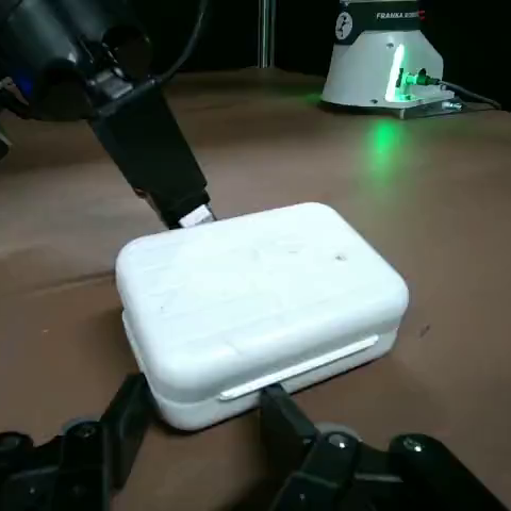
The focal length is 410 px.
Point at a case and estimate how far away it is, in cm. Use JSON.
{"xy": [244, 303], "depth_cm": 14.6}
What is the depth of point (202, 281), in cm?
15.3
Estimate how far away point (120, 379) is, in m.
0.175
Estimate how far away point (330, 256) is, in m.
0.166
